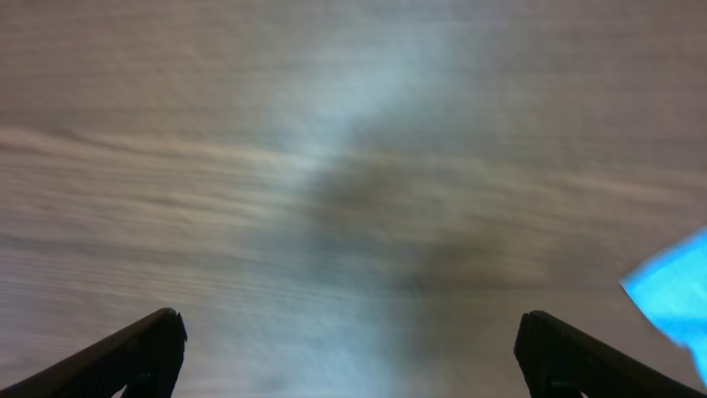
How far must the fingertips go to be at the blue cloth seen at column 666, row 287? No need to be exact.
9 inches.
